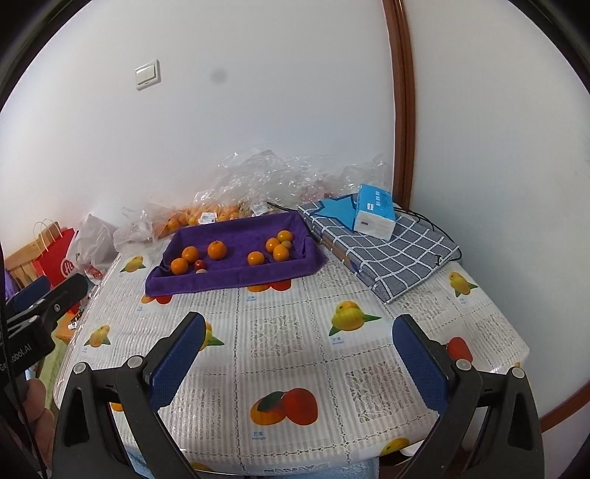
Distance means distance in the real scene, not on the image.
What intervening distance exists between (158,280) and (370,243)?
44.7 cm

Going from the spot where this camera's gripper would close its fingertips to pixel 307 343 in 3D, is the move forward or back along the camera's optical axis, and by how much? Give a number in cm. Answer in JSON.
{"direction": "forward", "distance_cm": 18.1}

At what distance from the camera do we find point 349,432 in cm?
19.9

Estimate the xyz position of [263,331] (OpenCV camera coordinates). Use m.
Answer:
(-0.055, 0.126, 0.336)

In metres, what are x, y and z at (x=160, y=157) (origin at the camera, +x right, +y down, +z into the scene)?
(-0.446, -0.301, 0.589)

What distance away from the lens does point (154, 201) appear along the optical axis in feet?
2.173

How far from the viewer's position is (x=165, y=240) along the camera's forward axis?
1.921 feet

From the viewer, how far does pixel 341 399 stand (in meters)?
0.237

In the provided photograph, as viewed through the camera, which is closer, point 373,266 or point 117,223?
point 373,266

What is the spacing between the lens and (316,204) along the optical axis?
1.874 ft

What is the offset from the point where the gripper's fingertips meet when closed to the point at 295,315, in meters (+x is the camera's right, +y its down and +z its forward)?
(-0.007, 0.070, 0.229)

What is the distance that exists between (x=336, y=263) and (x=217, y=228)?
1.053 feet

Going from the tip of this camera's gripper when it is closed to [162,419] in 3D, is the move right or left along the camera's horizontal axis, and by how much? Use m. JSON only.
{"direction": "left", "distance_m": 0.188}

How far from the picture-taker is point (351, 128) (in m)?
0.643

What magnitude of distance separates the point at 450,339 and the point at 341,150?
24.55 inches

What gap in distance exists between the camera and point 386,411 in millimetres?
214

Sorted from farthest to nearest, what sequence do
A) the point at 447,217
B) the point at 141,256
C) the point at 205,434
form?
the point at 447,217
the point at 141,256
the point at 205,434

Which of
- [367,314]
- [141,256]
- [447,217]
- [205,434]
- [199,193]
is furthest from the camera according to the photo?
[199,193]

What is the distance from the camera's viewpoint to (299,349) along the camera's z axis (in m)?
0.303

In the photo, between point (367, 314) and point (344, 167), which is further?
point (344, 167)

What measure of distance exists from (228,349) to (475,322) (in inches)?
16.13

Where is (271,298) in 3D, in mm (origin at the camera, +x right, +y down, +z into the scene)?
(-49, 85, 395)

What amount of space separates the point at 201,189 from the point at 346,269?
1.704 feet

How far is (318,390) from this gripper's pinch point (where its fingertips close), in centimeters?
18.8

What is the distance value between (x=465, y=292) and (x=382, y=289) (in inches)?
7.31

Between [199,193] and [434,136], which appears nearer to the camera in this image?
[434,136]

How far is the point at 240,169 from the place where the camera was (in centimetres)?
65.1
